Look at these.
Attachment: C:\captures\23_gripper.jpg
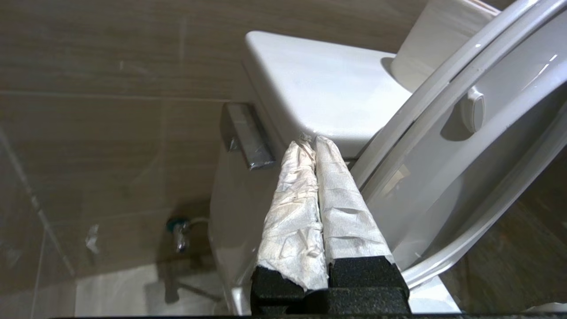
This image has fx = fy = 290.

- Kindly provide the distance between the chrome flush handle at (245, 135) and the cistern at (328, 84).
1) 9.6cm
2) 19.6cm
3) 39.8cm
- 1
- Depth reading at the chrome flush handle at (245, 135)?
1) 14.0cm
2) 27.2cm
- 2
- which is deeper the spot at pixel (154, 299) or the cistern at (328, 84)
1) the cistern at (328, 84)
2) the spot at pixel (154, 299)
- 2
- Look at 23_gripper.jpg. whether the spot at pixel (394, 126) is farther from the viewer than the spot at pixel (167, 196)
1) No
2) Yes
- 1
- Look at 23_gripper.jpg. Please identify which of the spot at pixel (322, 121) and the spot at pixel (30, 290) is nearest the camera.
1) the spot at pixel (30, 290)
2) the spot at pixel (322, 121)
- 2
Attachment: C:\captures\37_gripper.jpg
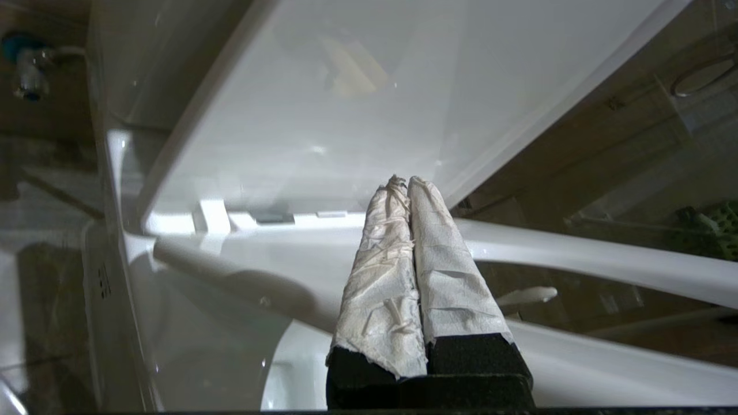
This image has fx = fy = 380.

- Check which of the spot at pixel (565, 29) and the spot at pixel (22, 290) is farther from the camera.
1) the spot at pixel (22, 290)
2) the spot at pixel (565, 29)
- 1
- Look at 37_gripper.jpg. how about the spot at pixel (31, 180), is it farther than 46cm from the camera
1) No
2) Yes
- 2
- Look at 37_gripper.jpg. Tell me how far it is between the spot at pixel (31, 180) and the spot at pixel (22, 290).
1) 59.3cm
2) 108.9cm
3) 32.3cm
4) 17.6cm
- 4
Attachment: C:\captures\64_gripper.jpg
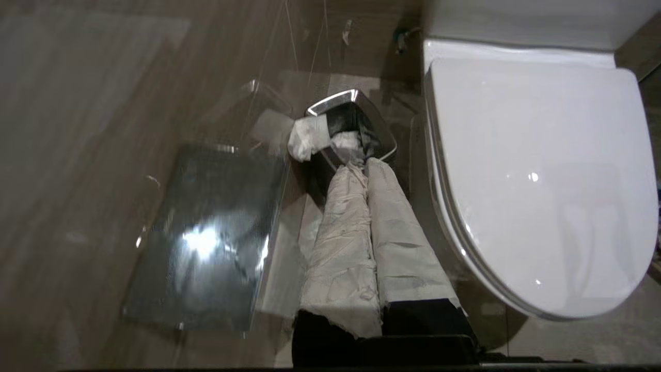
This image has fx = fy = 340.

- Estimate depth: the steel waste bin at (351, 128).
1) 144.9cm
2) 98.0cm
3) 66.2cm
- 2
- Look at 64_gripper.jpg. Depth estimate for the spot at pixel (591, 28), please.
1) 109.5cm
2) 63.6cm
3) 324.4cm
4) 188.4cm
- 2
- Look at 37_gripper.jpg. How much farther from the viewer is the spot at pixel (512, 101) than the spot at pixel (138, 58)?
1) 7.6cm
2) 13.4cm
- 2
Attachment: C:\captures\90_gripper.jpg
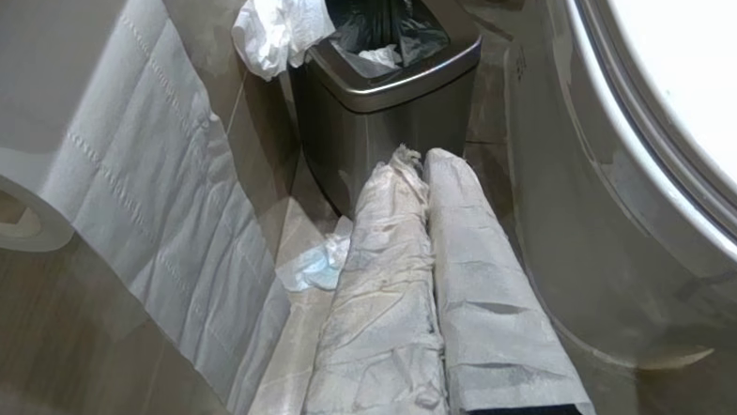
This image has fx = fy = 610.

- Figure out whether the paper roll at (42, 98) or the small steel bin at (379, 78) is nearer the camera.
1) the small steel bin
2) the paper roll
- 2
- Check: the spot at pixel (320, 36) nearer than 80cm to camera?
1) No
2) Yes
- 2
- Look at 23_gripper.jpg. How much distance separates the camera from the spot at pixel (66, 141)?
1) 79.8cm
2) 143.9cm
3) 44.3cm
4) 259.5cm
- 3
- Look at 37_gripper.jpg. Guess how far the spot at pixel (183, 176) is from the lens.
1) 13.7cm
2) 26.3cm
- 2
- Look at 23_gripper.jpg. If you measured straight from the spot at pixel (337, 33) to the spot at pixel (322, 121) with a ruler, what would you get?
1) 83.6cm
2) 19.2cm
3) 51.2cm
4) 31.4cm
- 4
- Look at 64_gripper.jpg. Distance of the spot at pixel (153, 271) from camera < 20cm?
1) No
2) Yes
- 1
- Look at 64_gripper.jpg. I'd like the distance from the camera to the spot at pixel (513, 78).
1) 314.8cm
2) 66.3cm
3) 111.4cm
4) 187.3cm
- 2
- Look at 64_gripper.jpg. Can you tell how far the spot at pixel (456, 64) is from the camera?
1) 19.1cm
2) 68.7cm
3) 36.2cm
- 2
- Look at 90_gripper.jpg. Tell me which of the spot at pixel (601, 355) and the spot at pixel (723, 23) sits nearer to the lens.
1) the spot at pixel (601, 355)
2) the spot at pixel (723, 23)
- 2
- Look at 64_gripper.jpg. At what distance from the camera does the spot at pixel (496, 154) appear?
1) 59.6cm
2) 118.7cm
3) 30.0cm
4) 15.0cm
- 1
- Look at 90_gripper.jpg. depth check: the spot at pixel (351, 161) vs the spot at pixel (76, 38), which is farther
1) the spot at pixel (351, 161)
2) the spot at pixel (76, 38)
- 1
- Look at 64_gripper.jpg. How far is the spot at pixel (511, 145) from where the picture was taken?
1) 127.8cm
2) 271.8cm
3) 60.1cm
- 3
